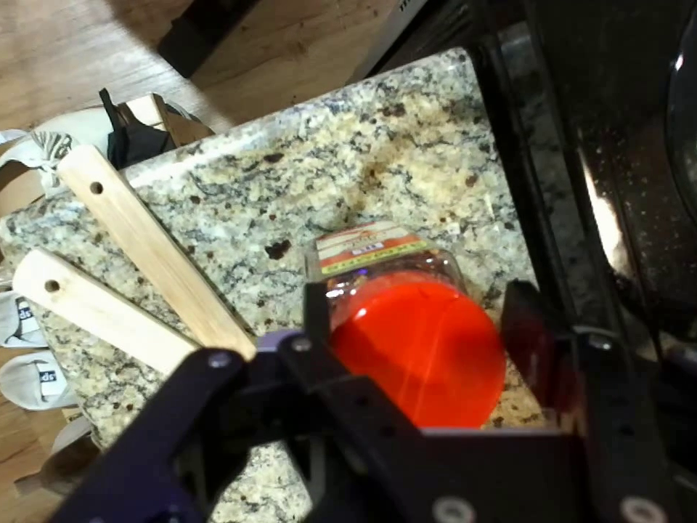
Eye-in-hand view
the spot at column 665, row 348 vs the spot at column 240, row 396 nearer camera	the spot at column 240, row 396
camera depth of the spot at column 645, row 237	26.1 cm
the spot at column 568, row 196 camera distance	25.7 cm
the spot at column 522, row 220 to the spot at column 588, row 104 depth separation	6.9 cm
